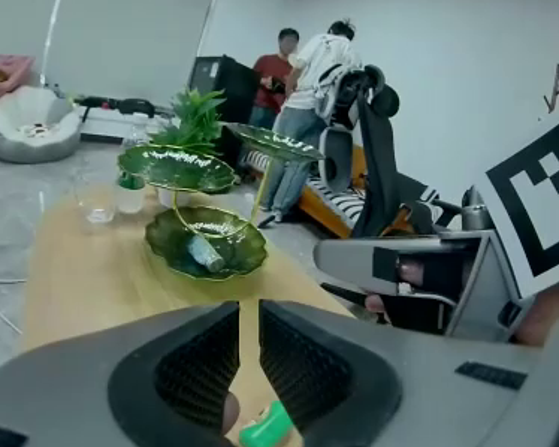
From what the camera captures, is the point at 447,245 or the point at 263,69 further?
the point at 263,69

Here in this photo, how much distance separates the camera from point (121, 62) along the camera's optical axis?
1.792 meters

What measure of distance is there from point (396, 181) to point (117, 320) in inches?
45.63

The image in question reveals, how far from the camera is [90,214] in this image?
0.395 metres

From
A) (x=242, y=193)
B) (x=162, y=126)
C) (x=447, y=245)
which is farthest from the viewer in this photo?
(x=242, y=193)

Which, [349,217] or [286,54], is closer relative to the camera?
[349,217]

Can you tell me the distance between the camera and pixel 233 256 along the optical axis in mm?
468

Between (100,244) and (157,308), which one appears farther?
(100,244)

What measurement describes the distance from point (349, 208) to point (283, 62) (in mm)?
1558

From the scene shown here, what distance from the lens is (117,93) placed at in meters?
1.967

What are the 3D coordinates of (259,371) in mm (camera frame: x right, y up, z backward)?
(-22, -200, -284)

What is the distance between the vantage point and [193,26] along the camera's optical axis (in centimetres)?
200.2

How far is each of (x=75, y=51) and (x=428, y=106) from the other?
355.8 centimetres

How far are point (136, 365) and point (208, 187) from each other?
30.5 cm

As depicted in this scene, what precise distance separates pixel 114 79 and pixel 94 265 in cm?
280.6

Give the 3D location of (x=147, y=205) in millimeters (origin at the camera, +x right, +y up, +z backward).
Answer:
(-341, 39, -523)

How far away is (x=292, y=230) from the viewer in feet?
5.746

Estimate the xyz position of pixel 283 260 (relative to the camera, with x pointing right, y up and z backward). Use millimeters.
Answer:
(9, -88, -534)

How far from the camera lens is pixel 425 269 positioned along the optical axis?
4.89 inches

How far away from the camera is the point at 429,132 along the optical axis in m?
1.586

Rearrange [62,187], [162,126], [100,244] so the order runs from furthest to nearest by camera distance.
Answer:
[62,187], [162,126], [100,244]

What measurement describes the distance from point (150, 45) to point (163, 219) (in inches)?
109.82

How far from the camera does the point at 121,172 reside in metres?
0.411
